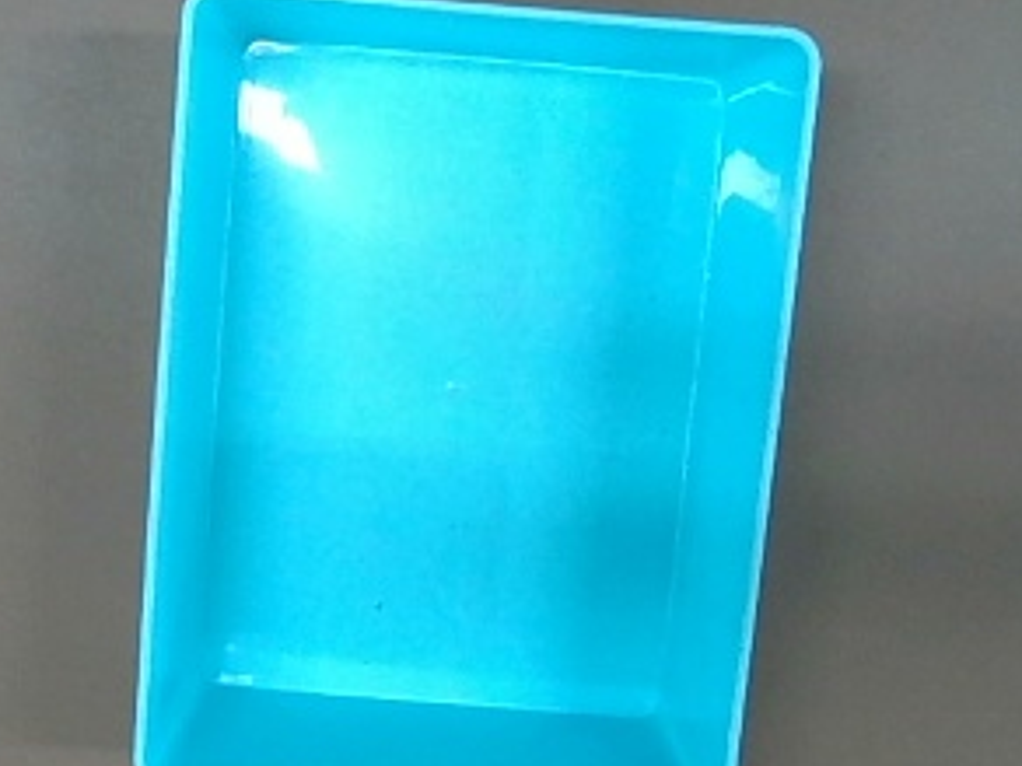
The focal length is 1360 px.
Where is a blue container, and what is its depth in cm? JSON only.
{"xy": [470, 431], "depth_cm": 63.0}
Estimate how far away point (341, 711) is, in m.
0.627
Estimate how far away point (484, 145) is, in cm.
61.5
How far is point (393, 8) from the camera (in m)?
0.516
